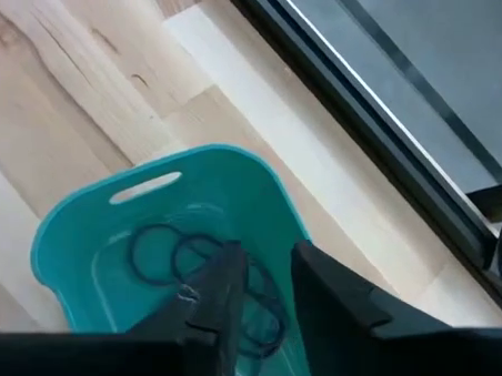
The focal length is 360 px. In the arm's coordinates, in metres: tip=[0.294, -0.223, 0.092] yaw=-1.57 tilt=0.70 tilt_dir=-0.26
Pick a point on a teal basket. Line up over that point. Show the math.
Teal basket: pixel (224, 201)
Going straight down, the gripper lands at: (220, 282)
Gap right in the picture: about -0.001 m
Gap up in the picture: about 0.043 m
Picture right, in the arm's axes = (cos(yaw), sin(yaw)) = (cos(-1.57), sin(-1.57)) = (0.001, -1.000)
Picture up, in the arm's axes = (-sin(yaw), cos(yaw)) = (1.000, 0.001)
Move = gap right * picture right + gap up * picture up = -0.001 * (0.001, -1.000) + 0.043 * (1.000, 0.001) = (0.043, 0.001) m
Goal = tip + move = (0.294, -0.223) + (0.043, 0.001) = (0.337, -0.222) m
Distance to move = sqrt(0.043^2 + 0.001^2) = 0.043 m
Lined up to begin with (within 0.02 m)? 0.043 >= 0.02, so no
